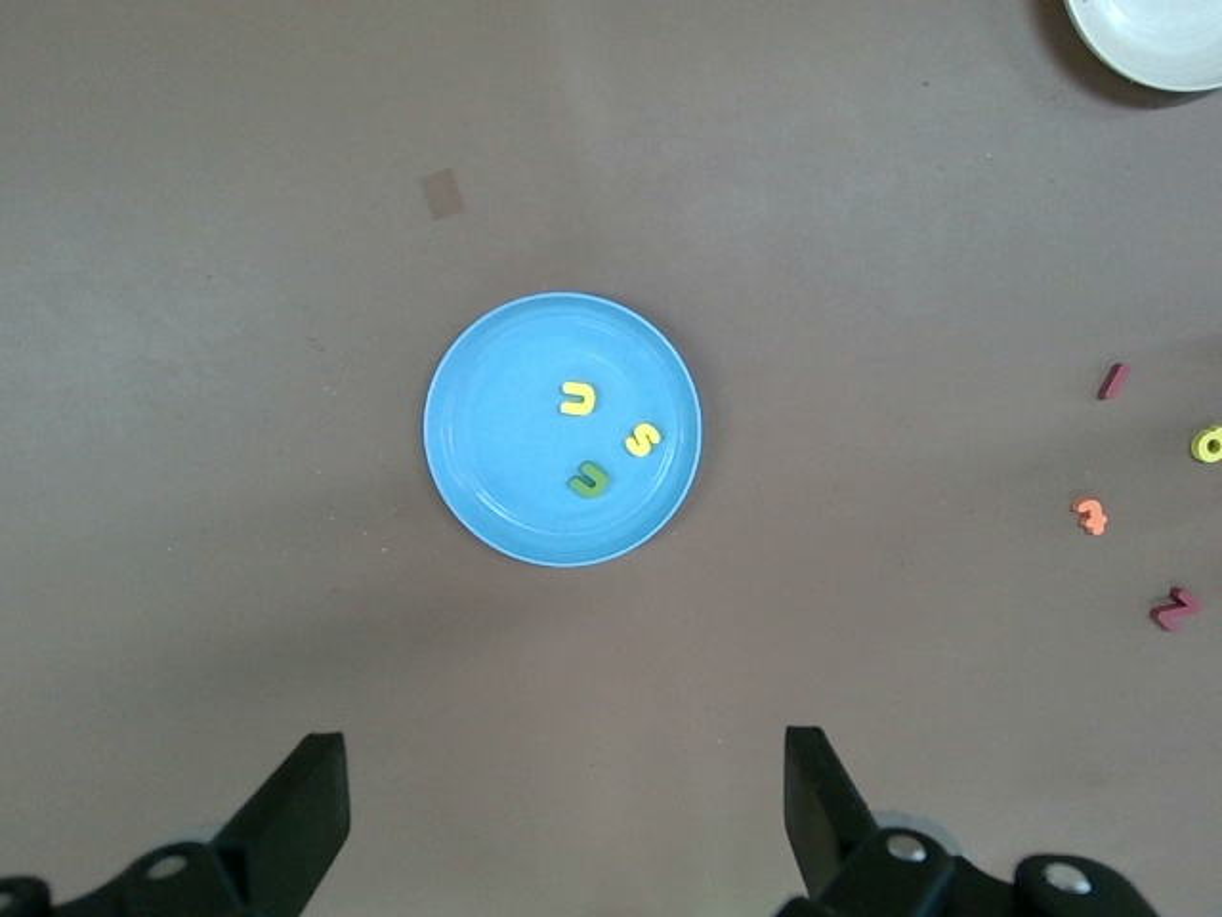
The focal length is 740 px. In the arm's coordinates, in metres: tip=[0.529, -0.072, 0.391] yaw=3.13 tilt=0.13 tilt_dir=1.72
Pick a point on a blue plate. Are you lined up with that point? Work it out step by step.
Blue plate: at (506, 453)
Going straight down, the gripper lands at: (591, 438)
Error right in the image ≈ -0.063 m
Error up in the image ≈ -0.010 m
Image right, in the arm's axes = (cos(yaw), sin(yaw)) = (cos(3.13), sin(3.13)) = (-1.000, 0.012)
Image up, in the arm's axes = (-sin(yaw), cos(yaw)) = (-0.012, -1.000)
Move = error right · image right + error up · image up = -0.063 · (-1.000, 0.012) + (-0.010) · (-0.012, -1.000) = (0.063, 0.009) m
Target = tip + move = (0.529, -0.072) + (0.063, 0.009) = (0.592, -0.063) m
Length of the move = √(0.063² + 0.009²) = 0.064 m
Lined up (within 0.02 m)? 0.064 ≥ 0.02, so no
